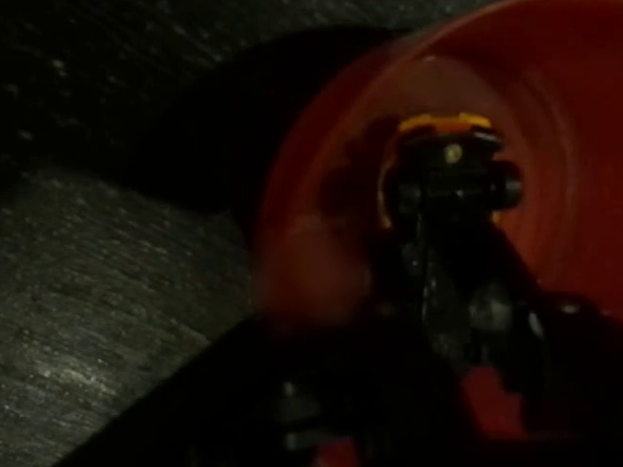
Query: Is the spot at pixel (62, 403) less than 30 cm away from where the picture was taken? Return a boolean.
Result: True
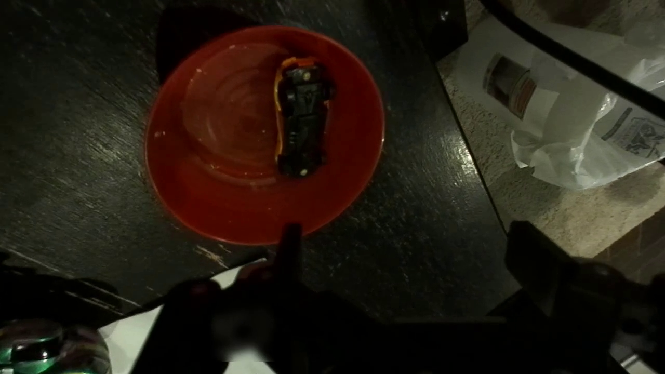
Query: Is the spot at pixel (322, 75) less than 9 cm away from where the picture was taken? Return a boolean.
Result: False
